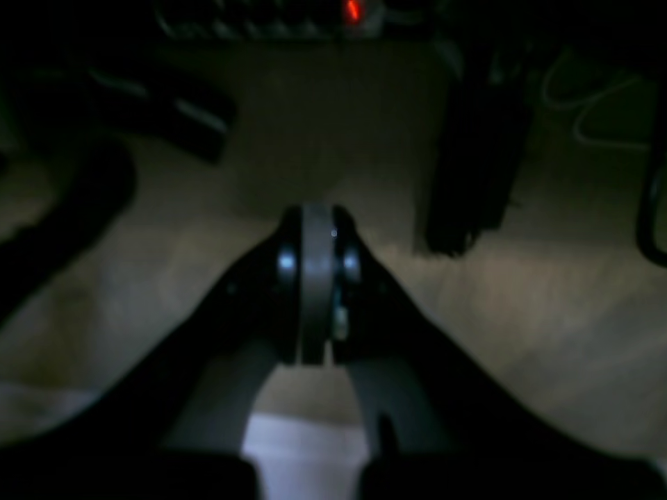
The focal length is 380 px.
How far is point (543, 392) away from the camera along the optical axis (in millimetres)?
1005

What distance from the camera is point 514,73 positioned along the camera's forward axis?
582mm

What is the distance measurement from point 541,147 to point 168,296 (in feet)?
2.739

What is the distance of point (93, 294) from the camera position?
34.82 inches

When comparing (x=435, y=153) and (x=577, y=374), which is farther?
(x=577, y=374)

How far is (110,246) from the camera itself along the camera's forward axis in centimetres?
81.3

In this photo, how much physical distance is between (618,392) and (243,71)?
45.71 inches

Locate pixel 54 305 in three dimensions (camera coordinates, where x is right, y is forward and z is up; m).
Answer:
(-0.711, 0.908, -0.141)

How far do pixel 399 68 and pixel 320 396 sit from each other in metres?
0.817

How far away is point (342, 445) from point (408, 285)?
569 mm

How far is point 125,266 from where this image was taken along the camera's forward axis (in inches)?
32.97

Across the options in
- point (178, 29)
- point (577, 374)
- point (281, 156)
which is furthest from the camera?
point (577, 374)

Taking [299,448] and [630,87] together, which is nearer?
[630,87]

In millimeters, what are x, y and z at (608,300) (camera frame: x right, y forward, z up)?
(600, 861, -111)

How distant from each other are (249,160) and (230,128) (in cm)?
6.7

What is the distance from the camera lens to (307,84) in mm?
635

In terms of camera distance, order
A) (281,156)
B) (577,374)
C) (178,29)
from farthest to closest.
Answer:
1. (577,374)
2. (281,156)
3. (178,29)

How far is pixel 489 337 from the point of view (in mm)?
913

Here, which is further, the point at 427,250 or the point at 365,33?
the point at 427,250

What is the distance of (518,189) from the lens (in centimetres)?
73.1

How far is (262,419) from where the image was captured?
43.46 inches

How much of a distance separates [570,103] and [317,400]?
34.58 inches

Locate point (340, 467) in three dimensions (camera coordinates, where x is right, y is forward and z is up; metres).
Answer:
(0.016, 1.056, -0.611)
